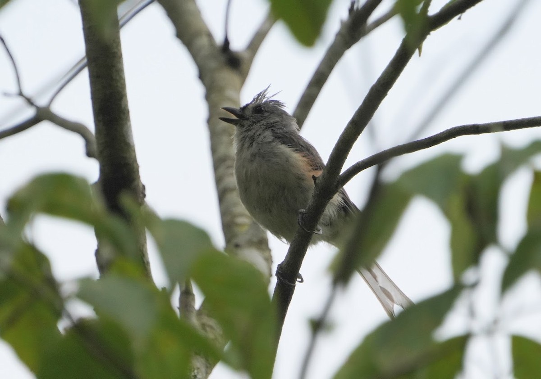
What distance is the tufted titmouse from the camera at? Don't use digits. forty-eight centimetres
Estimate, in the real 3D scene, the distance from the spot at (x=103, y=297) to the tufted titmouse at (x=291, y=183). Don't use digits. twenty-five centimetres
In this picture, how far from the camera is the spot at (x=16, y=290)? Don't use digits. twenty-five centimetres
Along the viewing direction, how far away is the spot at (x=103, y=297)? Don't use digits. twenty-four centimetres
Would the spot at (x=10, y=232) be more than 46 centimetres from the camera in this shot? no
Where along the depth axis is the spot at (x=529, y=261), counting from the camera? Don't use digits. twenty-three centimetres
Determine the distance from the spot at (x=16, y=290) to the spot at (x=529, y=261). Don't use digits. thirteen centimetres
